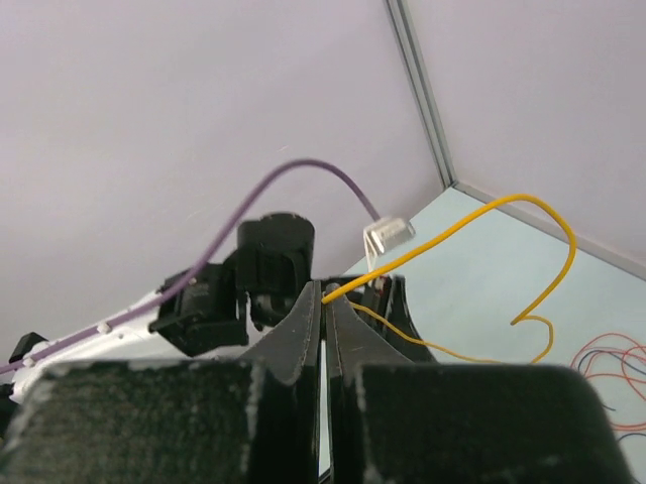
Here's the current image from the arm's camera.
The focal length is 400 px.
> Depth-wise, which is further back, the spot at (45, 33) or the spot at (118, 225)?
The spot at (118, 225).
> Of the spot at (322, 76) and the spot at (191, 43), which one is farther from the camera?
The spot at (322, 76).
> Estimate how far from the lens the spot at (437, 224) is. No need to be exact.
93 centimetres.
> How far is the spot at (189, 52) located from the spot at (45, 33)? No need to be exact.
19 centimetres.
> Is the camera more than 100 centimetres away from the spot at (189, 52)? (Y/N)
N.
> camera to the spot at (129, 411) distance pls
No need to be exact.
3 centimetres.
